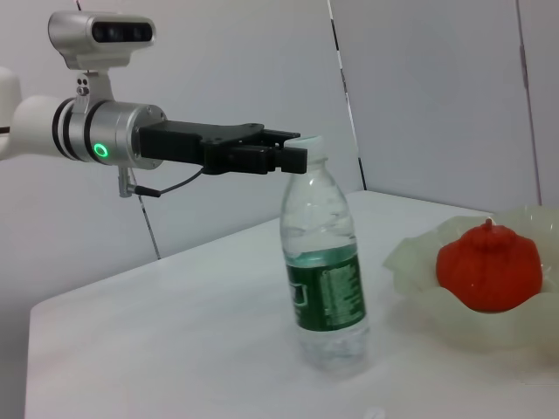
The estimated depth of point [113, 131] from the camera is 41.0cm.
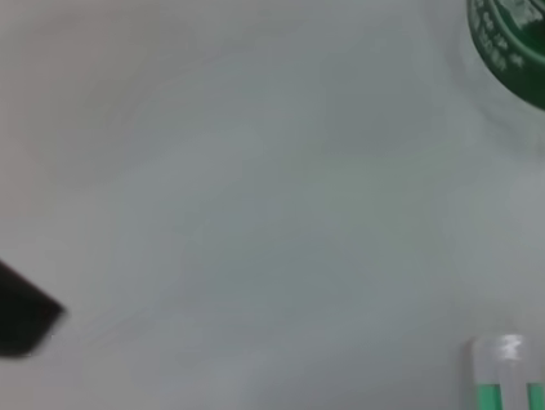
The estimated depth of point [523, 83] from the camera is 17.0cm.
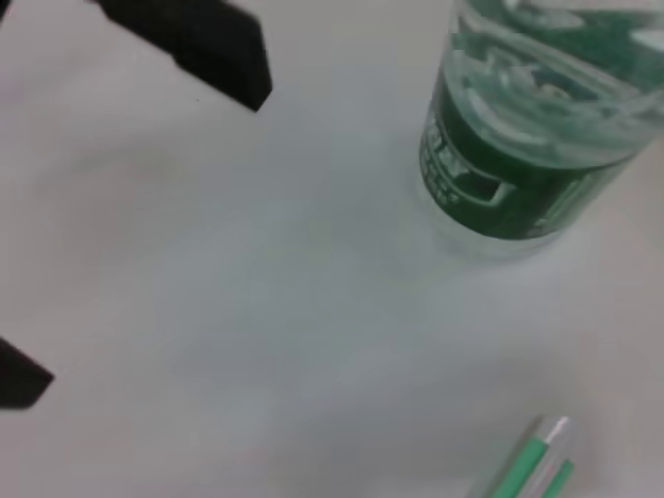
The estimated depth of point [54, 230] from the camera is 23.3cm.
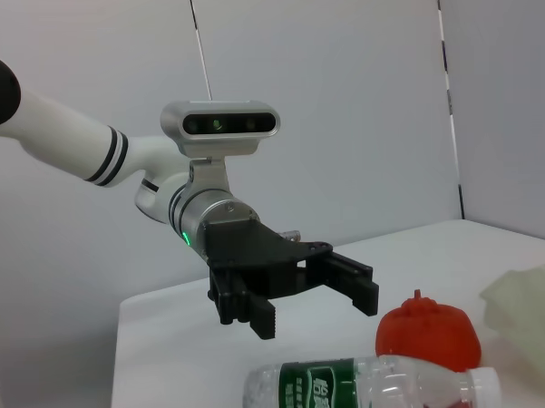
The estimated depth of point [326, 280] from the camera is 39.3cm.
